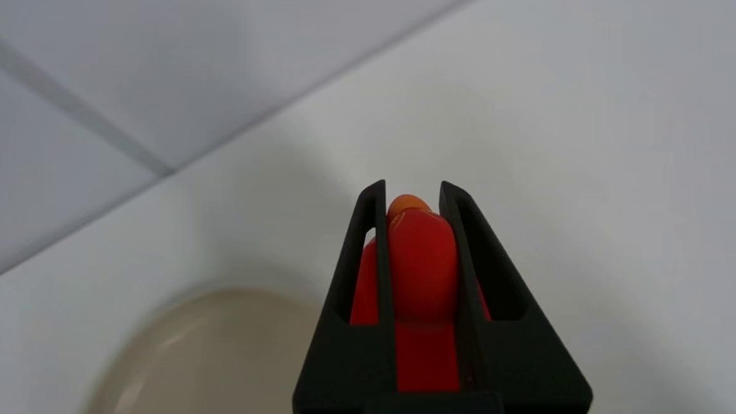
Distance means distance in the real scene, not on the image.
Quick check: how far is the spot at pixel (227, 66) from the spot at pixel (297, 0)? Close to 7.7 cm.
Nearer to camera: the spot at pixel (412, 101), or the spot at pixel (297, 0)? The spot at pixel (297, 0) is closest.
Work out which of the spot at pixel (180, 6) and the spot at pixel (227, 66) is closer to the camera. That's the spot at pixel (180, 6).
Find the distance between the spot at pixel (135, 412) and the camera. 29.8 cm, roughly.
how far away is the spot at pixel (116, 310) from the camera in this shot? Roughly 34.5 cm.
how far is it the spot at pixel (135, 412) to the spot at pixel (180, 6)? Best guess: 29.0 cm.
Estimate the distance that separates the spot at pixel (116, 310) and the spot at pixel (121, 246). Roughly 5.7 cm in a straight line.
